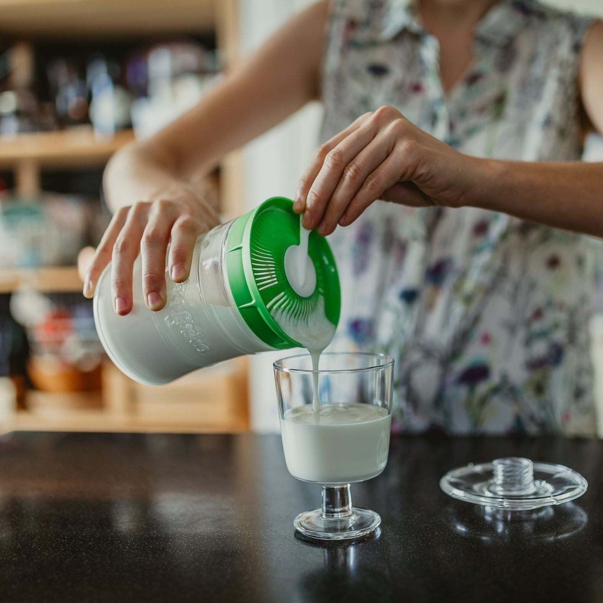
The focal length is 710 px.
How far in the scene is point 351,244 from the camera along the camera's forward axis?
1182 mm

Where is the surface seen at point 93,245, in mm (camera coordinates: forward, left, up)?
(2375, 694, 188)

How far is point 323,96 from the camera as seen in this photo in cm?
119

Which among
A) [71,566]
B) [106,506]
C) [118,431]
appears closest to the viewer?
[71,566]

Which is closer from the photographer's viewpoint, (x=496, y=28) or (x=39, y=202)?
(x=496, y=28)

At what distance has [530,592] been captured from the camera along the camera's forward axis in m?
0.54

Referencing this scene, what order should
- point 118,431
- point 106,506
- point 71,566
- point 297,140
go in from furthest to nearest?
point 297,140, point 118,431, point 106,506, point 71,566

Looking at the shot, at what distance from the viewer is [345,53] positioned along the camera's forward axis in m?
1.17

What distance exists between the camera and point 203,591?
0.55 meters

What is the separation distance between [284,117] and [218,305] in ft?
2.18

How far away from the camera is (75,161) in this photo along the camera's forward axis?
2408mm

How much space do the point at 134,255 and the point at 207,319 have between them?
13cm

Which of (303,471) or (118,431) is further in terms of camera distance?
(118,431)

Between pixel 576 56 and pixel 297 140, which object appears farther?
pixel 297 140

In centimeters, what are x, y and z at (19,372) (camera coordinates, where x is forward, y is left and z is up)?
(242, 96, -24)

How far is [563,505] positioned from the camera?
0.72 m

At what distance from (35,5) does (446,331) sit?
5.68 ft

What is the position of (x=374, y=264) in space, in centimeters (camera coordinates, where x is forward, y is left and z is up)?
(116, -12, 6)

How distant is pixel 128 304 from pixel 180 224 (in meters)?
0.10

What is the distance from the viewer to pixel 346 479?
27.0 inches

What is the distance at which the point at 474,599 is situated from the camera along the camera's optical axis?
0.53 metres

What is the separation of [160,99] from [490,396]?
4.85ft

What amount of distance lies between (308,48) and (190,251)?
0.61 meters
